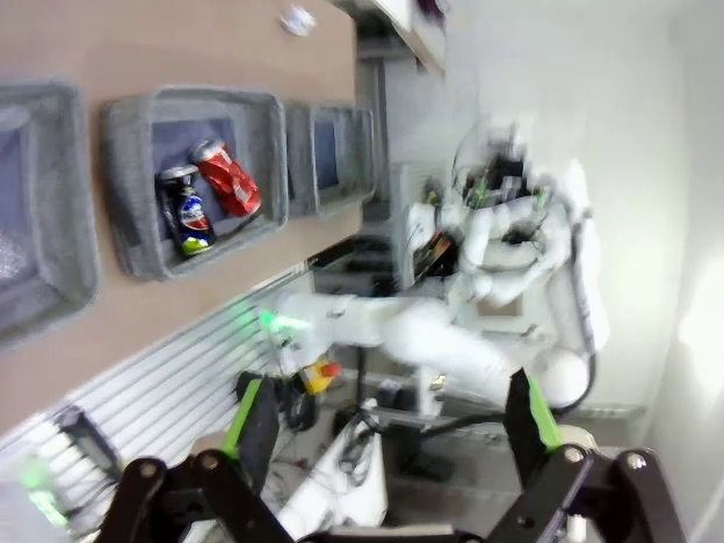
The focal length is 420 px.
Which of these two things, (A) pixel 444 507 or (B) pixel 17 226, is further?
(A) pixel 444 507

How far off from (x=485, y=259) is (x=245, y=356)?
136.3 cm

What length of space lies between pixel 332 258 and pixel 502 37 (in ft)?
7.66

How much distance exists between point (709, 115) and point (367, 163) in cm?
263.4

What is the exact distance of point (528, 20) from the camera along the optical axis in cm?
282.1

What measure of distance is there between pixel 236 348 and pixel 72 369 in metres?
0.50

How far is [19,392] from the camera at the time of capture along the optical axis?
0.32m

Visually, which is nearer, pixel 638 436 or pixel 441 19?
pixel 441 19

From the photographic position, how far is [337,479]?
1.11 m

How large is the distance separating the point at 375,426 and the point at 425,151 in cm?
272.6

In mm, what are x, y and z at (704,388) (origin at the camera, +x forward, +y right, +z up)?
(2001, 2235, -756)

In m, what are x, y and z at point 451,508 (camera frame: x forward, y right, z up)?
(2.831, 0.689, -1.829)

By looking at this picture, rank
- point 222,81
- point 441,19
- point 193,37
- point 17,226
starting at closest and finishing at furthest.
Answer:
1. point 17,226
2. point 193,37
3. point 222,81
4. point 441,19

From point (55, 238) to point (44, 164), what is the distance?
3.14 inches

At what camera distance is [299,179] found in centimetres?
73.7

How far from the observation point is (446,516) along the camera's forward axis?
2.77m

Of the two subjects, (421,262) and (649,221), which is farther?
(649,221)

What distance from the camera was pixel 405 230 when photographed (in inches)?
75.93

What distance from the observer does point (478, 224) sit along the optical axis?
186.4 centimetres

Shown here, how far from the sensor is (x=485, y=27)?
9.803 ft

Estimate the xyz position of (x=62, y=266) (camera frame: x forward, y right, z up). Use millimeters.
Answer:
(367, -319, 6)

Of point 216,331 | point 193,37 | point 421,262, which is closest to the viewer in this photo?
point 193,37

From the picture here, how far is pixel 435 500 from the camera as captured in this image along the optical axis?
2927 millimetres
